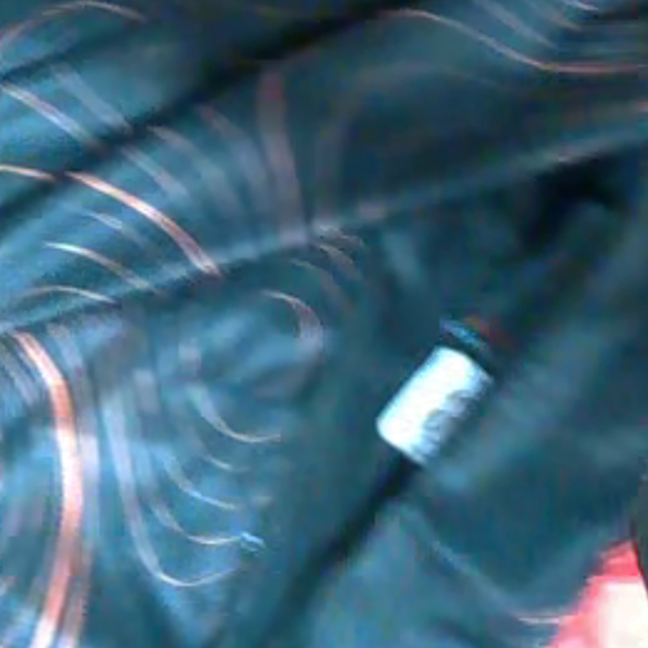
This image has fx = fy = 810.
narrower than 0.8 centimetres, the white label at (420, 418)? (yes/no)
no
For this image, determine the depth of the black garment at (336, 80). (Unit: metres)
0.27 metres
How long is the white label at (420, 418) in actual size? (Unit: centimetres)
4 centimetres
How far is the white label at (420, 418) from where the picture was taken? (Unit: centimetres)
26 centimetres
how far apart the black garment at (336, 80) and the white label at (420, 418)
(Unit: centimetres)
11 centimetres
